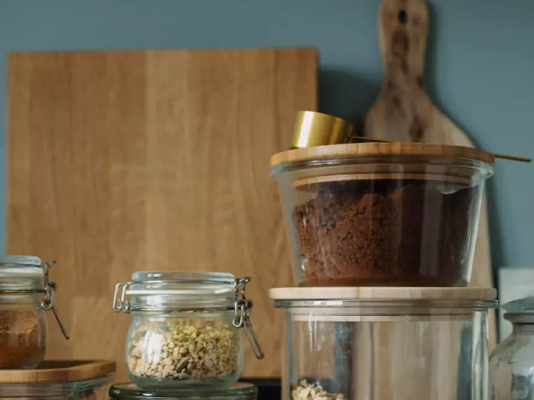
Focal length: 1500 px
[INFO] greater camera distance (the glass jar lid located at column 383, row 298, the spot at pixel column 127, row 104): spot at pixel column 127, row 104
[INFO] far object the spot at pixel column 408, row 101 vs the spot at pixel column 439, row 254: spot at pixel column 408, row 101
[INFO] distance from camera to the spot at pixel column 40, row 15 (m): 1.32
